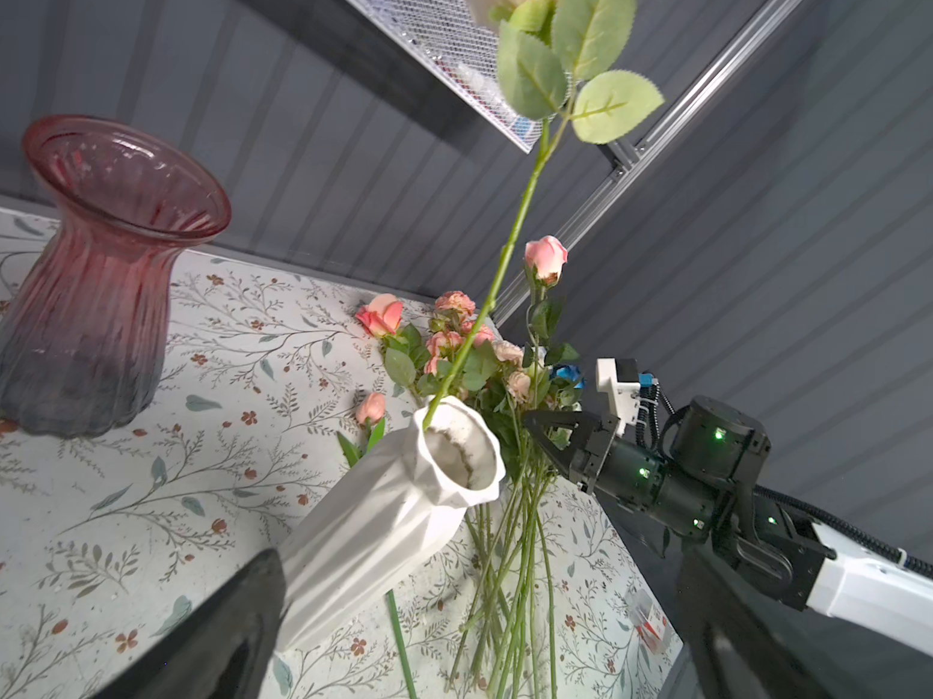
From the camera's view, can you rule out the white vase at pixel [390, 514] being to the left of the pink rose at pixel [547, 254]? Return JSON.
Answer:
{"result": "no"}
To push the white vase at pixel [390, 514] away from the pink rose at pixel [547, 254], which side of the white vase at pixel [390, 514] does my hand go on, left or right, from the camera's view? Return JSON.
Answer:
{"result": "right"}
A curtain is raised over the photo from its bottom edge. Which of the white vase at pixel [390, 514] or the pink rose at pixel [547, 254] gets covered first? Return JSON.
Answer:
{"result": "the white vase"}
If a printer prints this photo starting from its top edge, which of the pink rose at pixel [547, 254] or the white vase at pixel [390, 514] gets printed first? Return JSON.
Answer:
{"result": "the pink rose"}
